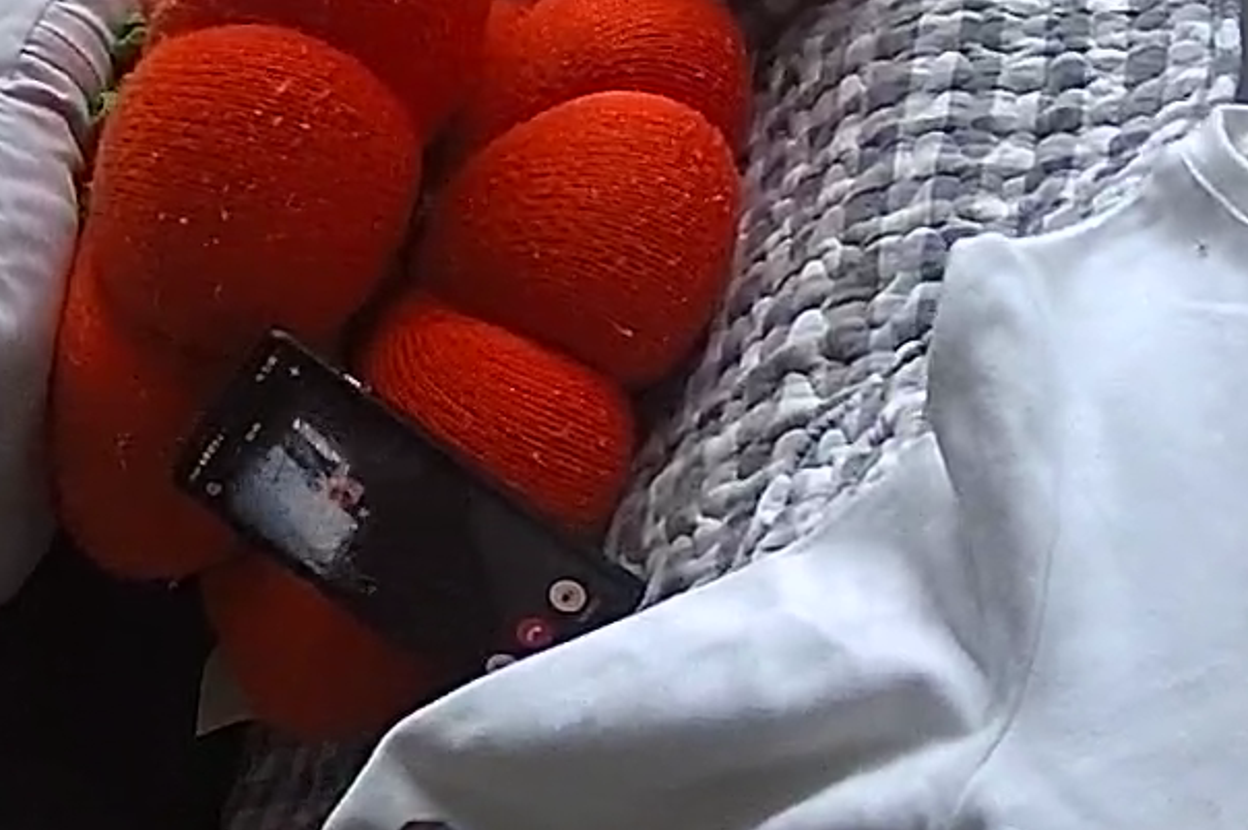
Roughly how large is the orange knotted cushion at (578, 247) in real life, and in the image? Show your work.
Actual span ≈ 10.5 cm
Endpoints: (537, 337), (650, 93)
Apparent span = sqrt((650 - 537)^2 + (337 - 93)^2) = 269 px
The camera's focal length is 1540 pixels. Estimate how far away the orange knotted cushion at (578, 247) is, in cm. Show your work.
Depth = focal length * actual span / apparent span = 1540 * 10.5 / 269 = 60.1 cm
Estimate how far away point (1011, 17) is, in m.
0.584
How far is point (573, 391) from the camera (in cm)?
55.4
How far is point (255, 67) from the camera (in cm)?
50.8
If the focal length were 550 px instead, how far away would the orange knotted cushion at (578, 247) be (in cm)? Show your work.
Depth = focal length * actual span / apparent span = 550 * 10.5 / 269 = 21.5 cm
